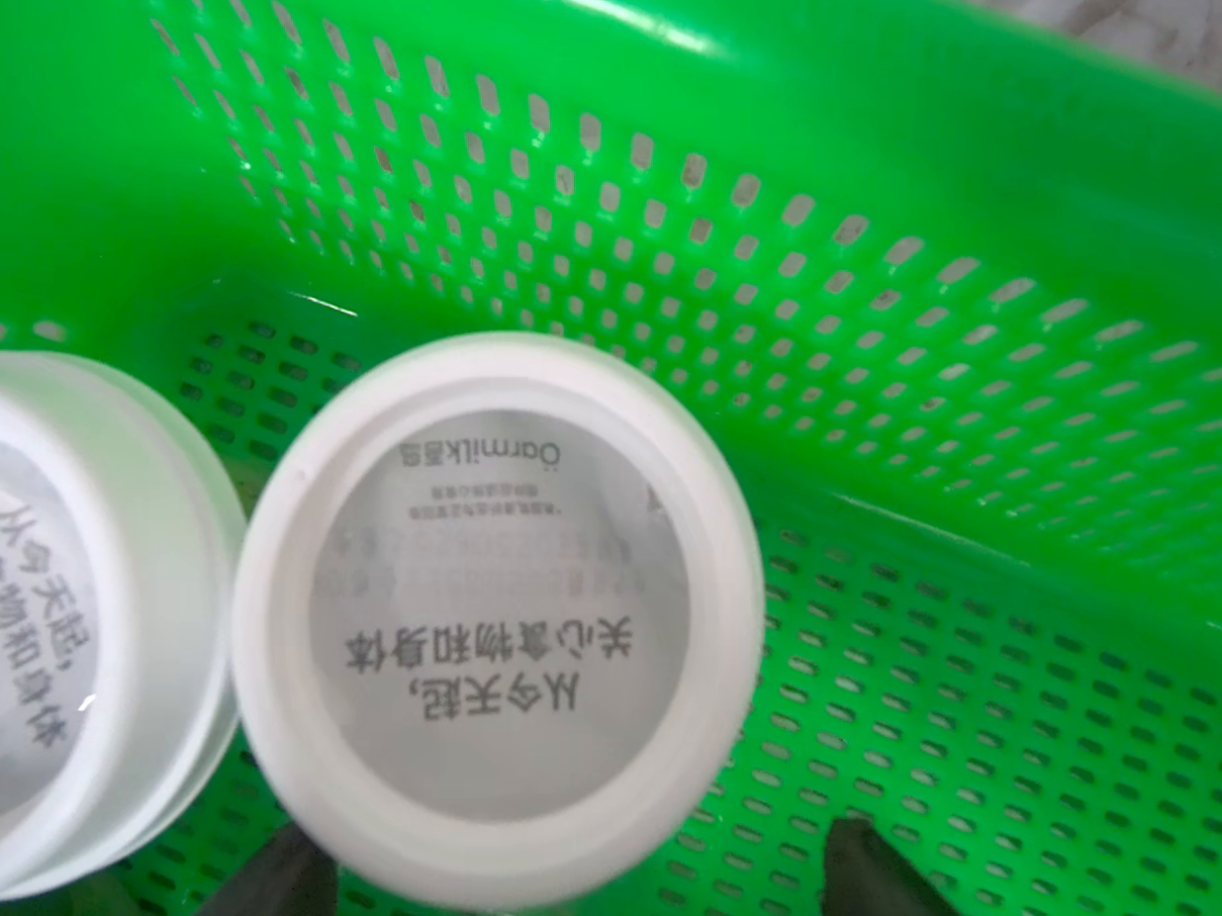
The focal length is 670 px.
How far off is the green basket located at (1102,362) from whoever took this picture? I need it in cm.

9.2 cm.

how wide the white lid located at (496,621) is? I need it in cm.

6.5 cm.

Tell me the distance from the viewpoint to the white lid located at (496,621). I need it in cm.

9.1 cm.

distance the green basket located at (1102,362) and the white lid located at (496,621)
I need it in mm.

90 mm.

